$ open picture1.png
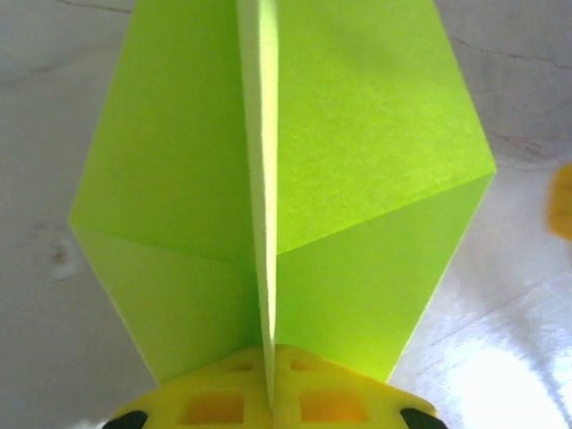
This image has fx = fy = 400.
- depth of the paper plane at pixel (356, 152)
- 0.070 m.
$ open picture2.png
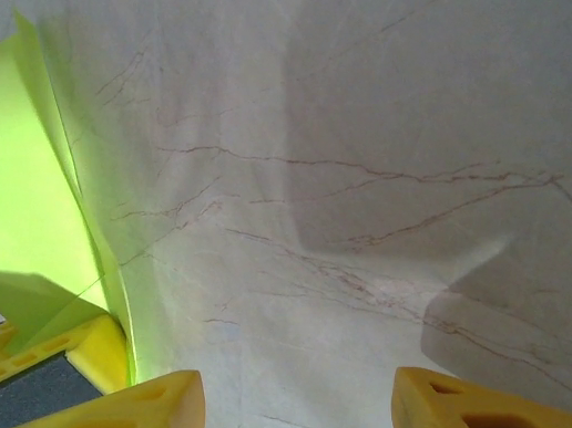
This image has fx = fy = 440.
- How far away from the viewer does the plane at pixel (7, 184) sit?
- The camera is 0.174 m from the plane at pixel (7, 184).
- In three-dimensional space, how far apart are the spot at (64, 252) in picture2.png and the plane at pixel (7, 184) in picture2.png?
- Looks like 0.035 m.
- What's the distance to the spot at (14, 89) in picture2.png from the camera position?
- It's roughly 0.162 m from the lens.
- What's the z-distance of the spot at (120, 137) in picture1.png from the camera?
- About 0.066 m from the camera.
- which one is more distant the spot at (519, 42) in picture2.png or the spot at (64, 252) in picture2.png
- The spot at (64, 252) in picture2.png, by depth.
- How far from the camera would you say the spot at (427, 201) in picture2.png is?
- 0.085 m, roughly.
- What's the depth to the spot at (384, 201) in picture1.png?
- Its depth is about 0.071 m.
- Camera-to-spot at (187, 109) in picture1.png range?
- It's 0.067 m away.
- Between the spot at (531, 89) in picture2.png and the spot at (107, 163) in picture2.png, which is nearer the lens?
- I'd say the spot at (531, 89) in picture2.png.
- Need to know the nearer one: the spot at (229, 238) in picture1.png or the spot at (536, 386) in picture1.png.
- The nearer one is the spot at (229, 238) in picture1.png.
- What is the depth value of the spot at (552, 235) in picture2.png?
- I'd estimate 0.073 m.
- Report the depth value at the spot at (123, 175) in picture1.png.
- Approximately 0.066 m.
